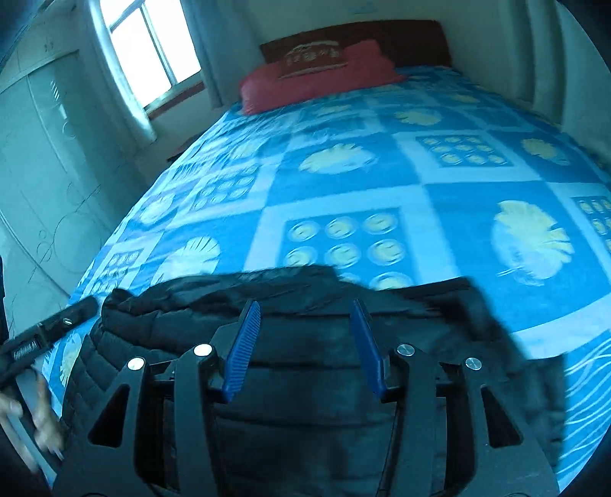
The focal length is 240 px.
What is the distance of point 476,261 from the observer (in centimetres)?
20.2

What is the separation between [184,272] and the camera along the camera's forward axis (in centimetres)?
32.2

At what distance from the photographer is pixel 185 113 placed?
4.679 ft

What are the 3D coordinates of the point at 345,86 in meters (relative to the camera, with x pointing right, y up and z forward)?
(0.162, 0.679, 0.822)

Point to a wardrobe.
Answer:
(46, 152)

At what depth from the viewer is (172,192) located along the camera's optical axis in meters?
0.587

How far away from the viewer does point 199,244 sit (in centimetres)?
35.8

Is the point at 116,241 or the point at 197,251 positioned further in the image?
the point at 116,241

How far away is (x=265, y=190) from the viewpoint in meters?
0.412

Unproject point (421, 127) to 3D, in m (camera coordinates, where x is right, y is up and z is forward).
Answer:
(0.255, 0.266, 0.430)

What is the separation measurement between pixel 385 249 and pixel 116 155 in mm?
2543

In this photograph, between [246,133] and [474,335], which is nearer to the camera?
[474,335]

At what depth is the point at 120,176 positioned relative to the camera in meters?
1.695

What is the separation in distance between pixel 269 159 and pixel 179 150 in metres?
1.349

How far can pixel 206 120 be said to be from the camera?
145.6 centimetres

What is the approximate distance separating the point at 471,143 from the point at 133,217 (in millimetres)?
887

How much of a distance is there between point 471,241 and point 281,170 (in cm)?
35.9

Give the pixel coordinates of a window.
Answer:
[152,50]

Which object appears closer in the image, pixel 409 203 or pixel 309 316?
pixel 309 316
